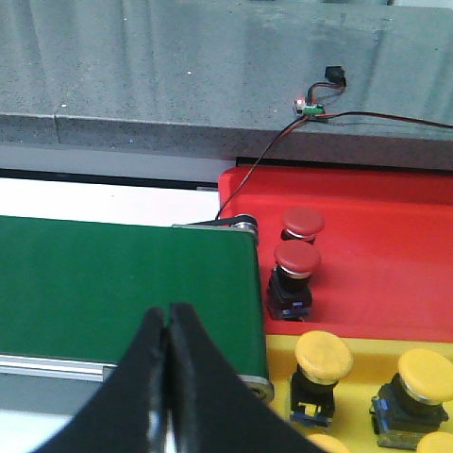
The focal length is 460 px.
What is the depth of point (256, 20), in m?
0.879
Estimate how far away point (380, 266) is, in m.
0.487
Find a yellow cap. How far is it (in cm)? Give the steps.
Pixel: (427, 373)
Edges: (429, 350), (429, 403)
Span in pixels = 403 − 350 = 53 px
Physical span ≈ 3.5 cm
Depth = focal length × physical span ÷ span in pixels = 460 × 3.5 ÷ 53 = 30.4 cm
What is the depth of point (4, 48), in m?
0.730
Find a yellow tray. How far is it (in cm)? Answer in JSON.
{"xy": [376, 356], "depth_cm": 37.0}
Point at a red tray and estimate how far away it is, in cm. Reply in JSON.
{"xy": [390, 280], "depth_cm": 47.2}
